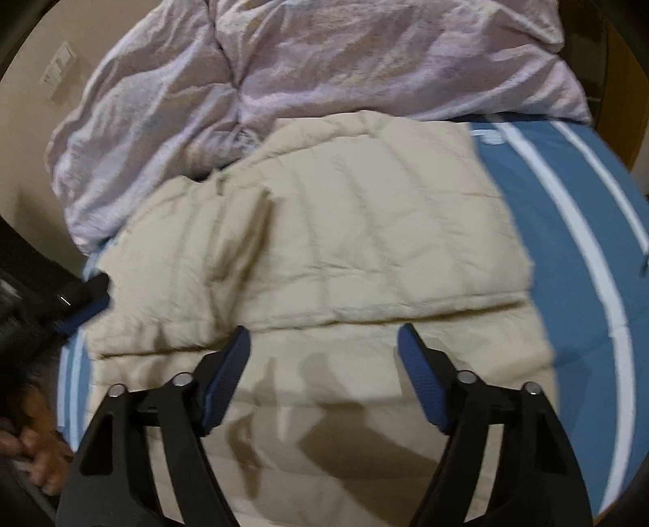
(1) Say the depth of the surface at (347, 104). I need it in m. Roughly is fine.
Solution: approximately 0.27 m
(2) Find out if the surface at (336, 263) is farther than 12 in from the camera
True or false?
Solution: false
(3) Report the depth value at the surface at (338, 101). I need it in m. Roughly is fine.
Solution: approximately 0.27 m
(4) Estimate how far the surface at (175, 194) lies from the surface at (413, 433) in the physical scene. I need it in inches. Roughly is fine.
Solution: approximately 15 in
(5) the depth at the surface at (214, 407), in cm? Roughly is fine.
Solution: approximately 7 cm
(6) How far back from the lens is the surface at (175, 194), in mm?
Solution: approximately 313 mm
